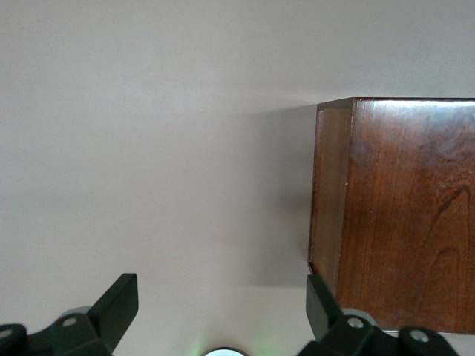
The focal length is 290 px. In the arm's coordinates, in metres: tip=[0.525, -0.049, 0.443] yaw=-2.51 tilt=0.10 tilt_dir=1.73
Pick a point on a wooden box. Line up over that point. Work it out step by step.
Wooden box: at (391, 248)
Spot straight below the gripper: (245, 172)
Offset right in the picture ≈ 0.213 m
Offset up in the picture ≈ -0.080 m
Picture right, in the arm's axes = (cos(yaw), sin(yaw)) = (cos(-2.51), sin(-2.51)) = (-0.807, -0.590)
Picture up, in the arm's axes = (-sin(yaw), cos(yaw)) = (0.590, -0.807)
Move = offset right × picture right + offset up × picture up = 0.213 × (-0.807, -0.590) + (-0.080) × (0.590, -0.807) = (-0.219, -0.061) m
Goal = tip + move = (0.525, -0.049) + (-0.219, -0.061) = (0.306, -0.110) m
Length of the move = √((-0.219)² + (-0.061)²) = 0.227 m
Lined up already (within 0.02 m)? 0.227 ≥ 0.02, so no
